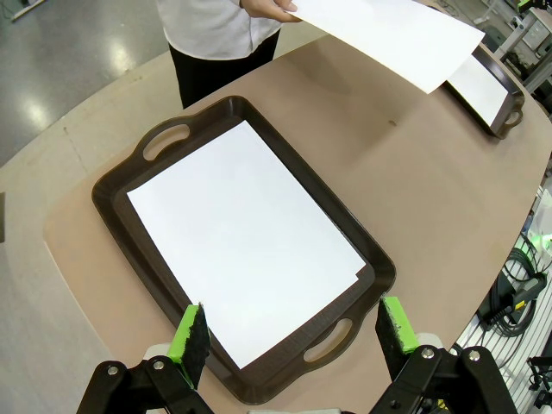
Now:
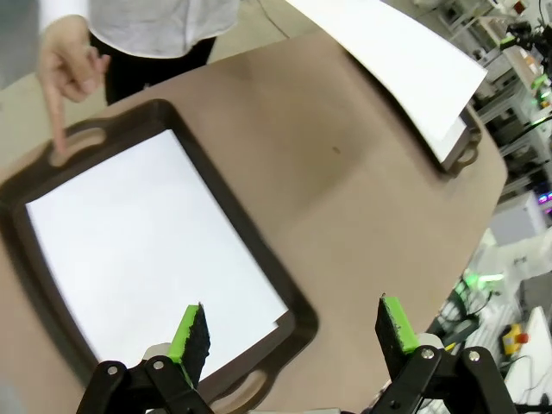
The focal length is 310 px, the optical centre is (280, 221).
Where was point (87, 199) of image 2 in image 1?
[182, 184]
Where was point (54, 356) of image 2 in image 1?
[157, 321]
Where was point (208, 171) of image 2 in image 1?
[284, 150]
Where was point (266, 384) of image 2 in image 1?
[352, 330]
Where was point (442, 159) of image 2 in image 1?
[489, 124]
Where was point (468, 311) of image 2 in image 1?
[536, 270]
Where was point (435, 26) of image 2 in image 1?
[469, 0]
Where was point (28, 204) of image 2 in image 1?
[128, 193]
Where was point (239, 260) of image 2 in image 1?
[319, 222]
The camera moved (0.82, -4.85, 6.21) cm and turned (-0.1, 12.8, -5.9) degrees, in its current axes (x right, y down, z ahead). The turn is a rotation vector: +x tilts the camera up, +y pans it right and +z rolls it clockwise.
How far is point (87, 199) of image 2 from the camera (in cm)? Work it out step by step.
Match in image 1: (182, 184)
Lens distortion: too large to triangulate
Depth ≈ 34.0 cm
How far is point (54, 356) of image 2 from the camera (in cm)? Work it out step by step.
Match in image 1: (157, 321)
Lens distortion: too large to triangulate
Depth ≈ 27.6 cm
